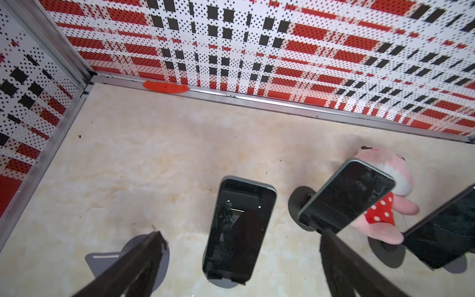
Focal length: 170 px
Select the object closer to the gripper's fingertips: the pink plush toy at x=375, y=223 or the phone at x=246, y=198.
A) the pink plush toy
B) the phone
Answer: B)
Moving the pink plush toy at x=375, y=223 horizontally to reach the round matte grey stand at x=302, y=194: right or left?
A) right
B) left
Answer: B)
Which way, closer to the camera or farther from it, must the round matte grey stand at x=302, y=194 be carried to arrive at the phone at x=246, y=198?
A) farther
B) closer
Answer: B)
